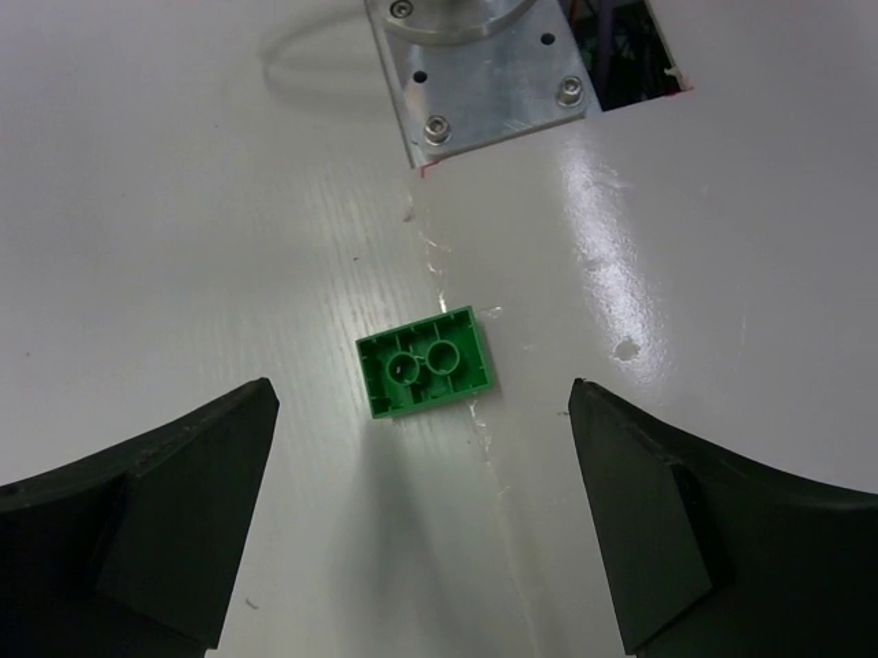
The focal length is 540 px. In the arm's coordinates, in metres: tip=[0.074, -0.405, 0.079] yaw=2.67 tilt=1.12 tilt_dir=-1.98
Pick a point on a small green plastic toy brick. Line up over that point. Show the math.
Small green plastic toy brick: pixel (431, 362)
Where the gripper would land: (448, 417)
Error right in the picture ≈ -0.004 m
Error up in the picture ≈ 0.019 m
Picture right, in the arm's axes = (cos(yaw), sin(yaw)) = (cos(2.67), sin(2.67)) = (-0.891, 0.454)
Picture up, in the arm's axes = (-sin(yaw), cos(yaw)) = (-0.454, -0.891)
Move = error right × picture right + error up × picture up = -0.004 × (-0.891, 0.454) + 0.019 × (-0.454, -0.891) = (-0.005, -0.019) m
Goal = tip + move = (0.074, -0.405) + (-0.005, -0.019) = (0.069, -0.424) m
Distance to move = √((-0.005)² + (-0.019)²) = 0.01965 m
Already lined up (within 0.02 m)? 0.01965 < 0.02, so yes
